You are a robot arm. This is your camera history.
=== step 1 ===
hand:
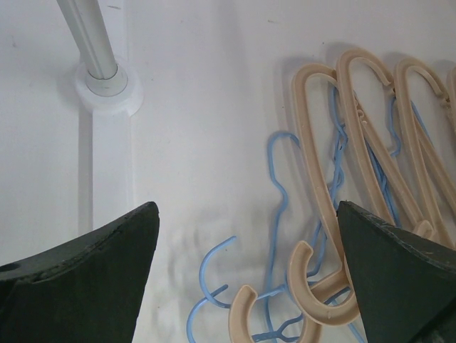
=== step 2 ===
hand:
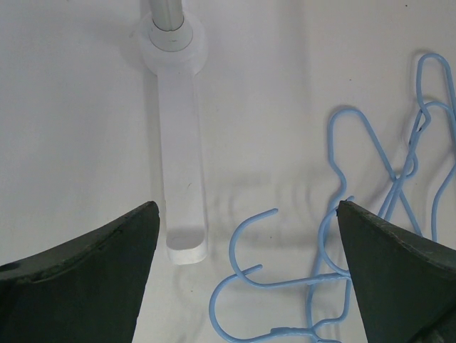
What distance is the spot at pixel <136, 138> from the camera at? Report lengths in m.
0.270

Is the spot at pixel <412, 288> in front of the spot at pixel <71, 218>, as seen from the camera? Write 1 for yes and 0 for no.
1

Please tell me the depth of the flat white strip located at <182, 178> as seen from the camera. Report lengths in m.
0.242

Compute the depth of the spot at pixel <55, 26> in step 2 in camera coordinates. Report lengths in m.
0.294

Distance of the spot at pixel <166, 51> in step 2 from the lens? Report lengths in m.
0.255

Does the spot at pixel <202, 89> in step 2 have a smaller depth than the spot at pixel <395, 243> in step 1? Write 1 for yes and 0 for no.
0

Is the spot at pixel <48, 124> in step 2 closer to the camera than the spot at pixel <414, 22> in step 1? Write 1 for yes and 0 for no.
1

